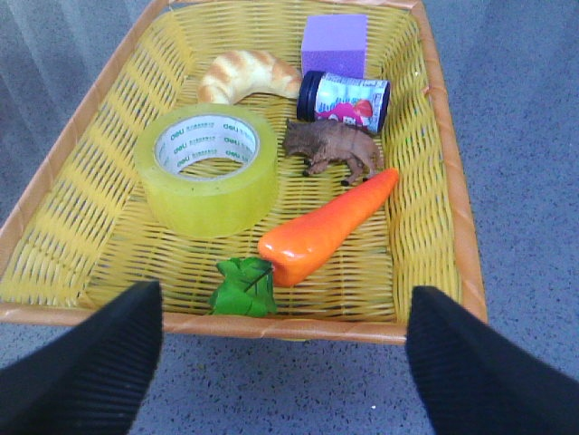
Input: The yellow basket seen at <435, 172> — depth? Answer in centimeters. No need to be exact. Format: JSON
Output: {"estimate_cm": 32}
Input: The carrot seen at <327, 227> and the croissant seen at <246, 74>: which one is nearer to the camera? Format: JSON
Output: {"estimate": "carrot"}
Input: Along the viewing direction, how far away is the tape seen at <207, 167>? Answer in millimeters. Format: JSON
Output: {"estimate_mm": 400}
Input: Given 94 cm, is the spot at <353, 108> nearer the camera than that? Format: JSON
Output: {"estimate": true}
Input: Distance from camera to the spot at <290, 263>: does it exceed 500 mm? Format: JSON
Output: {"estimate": false}
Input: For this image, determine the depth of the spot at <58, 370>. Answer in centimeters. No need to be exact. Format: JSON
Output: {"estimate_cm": 7}
